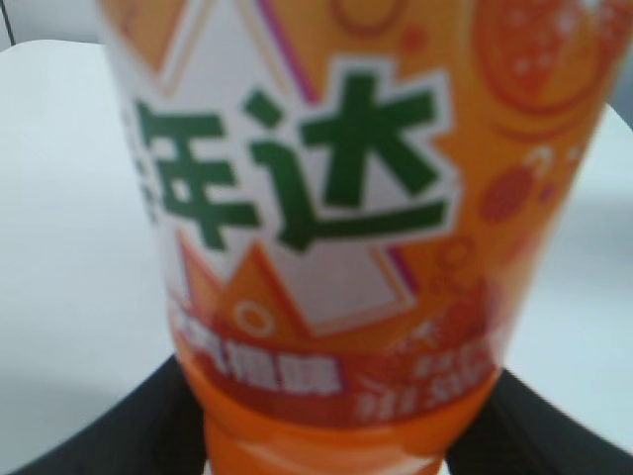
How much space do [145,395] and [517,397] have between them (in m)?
0.066

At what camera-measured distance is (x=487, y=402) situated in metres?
0.083

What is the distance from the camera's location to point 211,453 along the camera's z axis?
90 millimetres

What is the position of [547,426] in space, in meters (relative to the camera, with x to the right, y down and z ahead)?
(0.036, 0.031, 0.076)

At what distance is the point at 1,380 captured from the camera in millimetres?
210

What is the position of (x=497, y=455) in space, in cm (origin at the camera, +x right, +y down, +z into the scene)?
(2.5, 3.3, 6.9)

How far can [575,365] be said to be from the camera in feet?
0.744

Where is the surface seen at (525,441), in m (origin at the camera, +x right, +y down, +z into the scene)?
(0.030, 0.032, 0.072)

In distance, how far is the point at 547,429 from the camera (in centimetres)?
7.5

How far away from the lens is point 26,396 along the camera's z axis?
0.206 metres

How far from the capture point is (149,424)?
7.8 cm

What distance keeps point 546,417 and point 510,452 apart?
0.014 meters

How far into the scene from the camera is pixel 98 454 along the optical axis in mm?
70

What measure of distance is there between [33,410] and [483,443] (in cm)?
19.7

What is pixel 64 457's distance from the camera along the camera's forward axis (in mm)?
70
